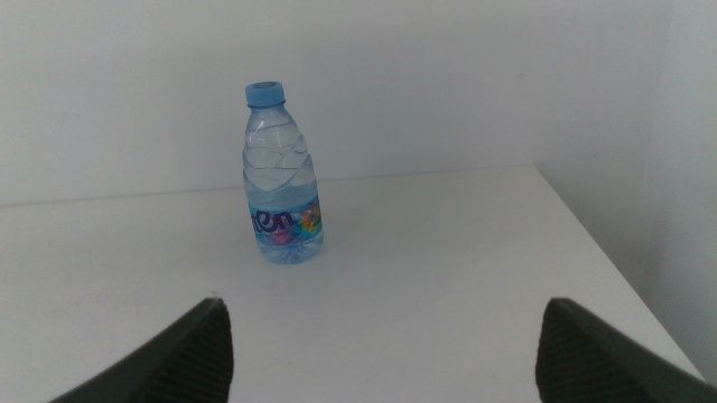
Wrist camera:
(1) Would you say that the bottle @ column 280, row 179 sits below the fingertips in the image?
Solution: No.
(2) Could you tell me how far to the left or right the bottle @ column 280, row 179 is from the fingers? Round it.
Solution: 8 cm left.
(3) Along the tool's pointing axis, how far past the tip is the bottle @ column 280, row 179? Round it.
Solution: 32 cm.
